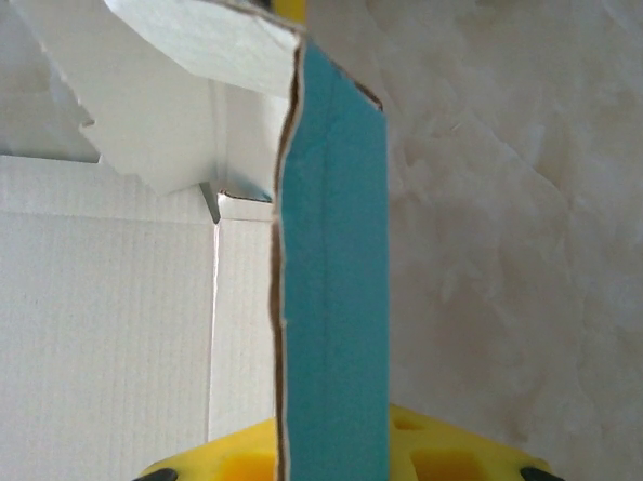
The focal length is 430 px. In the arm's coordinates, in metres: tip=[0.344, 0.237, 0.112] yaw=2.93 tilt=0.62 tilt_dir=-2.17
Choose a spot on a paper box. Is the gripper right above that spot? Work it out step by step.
Paper box: pixel (159, 319)
Going straight down, the gripper lands at: (289, 368)
Error right in the image ≈ -0.055 m
Error up in the image ≈ 0.022 m
Image right, in the arm's axes = (cos(yaw), sin(yaw)) = (cos(2.93), sin(2.93)) = (-0.978, 0.210)
Image up, in the arm's axes = (-sin(yaw), cos(yaw)) = (-0.210, -0.978)
Move = error right * image right + error up * image up = -0.055 * (-0.978, 0.210) + 0.022 * (-0.210, -0.978) = (0.049, -0.033) m
Goal = tip + move = (0.344, 0.237) + (0.049, -0.033) = (0.393, 0.204) m
Length of the move = sqrt(0.049^2 + (-0.033)^2) = 0.059 m
Lined up (within 0.02 m)? 0.059 >= 0.02, so no
